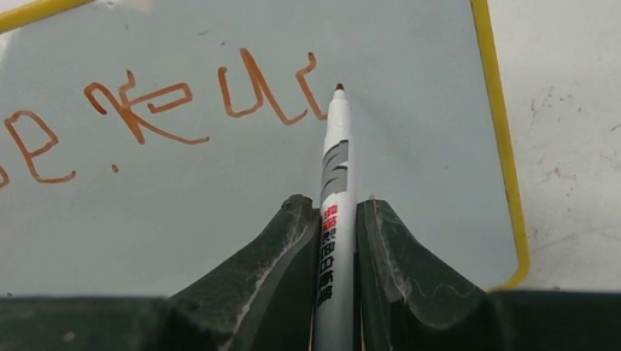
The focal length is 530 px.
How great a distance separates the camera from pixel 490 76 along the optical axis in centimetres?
19.9

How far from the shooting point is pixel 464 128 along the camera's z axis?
0.213m

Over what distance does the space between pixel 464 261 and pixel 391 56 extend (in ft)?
0.387

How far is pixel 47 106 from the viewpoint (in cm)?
21.4

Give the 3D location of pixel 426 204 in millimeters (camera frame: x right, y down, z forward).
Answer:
(53, 13, 238)

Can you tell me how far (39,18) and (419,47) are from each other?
140mm

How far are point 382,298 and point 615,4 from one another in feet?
1.236

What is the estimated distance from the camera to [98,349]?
1.25 inches

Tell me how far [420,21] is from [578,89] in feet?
0.664

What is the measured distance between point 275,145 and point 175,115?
0.042m

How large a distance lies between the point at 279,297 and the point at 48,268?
226 millimetres

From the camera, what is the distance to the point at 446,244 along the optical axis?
252mm

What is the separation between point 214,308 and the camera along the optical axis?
0.242 feet

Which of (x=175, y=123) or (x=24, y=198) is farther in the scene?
(x=24, y=198)

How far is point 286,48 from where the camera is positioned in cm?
19.6

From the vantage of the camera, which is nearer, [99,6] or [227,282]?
[227,282]

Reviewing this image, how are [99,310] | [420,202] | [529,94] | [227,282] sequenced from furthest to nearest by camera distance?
[529,94] > [420,202] > [227,282] > [99,310]

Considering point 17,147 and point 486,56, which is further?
point 17,147

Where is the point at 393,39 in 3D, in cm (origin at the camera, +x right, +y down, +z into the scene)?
(3.1, -5.1, 19.2)

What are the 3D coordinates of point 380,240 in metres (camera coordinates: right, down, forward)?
(0.014, 0.013, 0.105)

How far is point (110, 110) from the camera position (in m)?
0.214

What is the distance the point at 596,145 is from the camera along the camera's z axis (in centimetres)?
31.3

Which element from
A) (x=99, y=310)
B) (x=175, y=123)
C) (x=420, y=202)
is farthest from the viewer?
(x=420, y=202)
